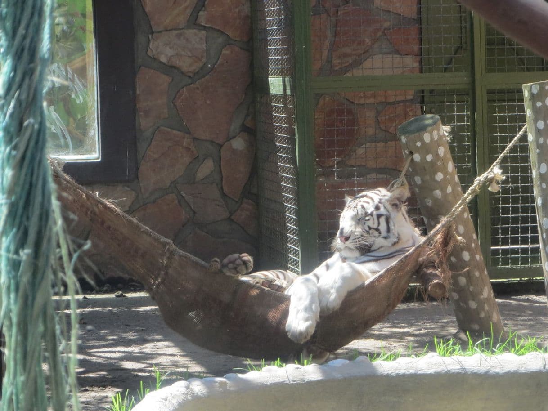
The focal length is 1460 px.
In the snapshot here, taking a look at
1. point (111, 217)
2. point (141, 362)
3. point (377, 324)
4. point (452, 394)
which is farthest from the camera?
point (377, 324)

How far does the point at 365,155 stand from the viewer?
1067 cm

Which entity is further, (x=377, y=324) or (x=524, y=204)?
(x=524, y=204)

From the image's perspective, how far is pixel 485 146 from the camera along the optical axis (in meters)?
10.1

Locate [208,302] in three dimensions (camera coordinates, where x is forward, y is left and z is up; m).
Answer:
(6.30, 0.28, -0.42)

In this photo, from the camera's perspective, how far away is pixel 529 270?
34.4ft

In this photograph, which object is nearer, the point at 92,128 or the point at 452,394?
the point at 452,394

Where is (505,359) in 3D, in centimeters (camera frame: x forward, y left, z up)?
(479, -76, -50)

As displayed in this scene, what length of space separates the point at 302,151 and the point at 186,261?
3.25 m

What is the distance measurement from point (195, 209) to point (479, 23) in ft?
8.57

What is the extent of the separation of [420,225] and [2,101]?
9.34 m

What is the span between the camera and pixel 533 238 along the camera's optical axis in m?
11.7

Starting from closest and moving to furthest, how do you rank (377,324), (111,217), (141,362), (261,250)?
1. (111,217)
2. (141,362)
3. (377,324)
4. (261,250)

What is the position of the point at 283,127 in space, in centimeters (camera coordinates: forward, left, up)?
(987, -6, 53)

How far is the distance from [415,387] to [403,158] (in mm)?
6064

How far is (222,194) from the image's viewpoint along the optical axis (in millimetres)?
11062

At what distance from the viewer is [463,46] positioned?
34.3 ft

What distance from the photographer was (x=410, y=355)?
262 inches

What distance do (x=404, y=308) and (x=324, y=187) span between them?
109 centimetres

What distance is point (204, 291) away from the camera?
247 inches

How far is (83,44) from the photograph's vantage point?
1049 centimetres

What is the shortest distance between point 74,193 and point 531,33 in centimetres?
449

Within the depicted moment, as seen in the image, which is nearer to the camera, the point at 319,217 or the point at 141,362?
the point at 141,362
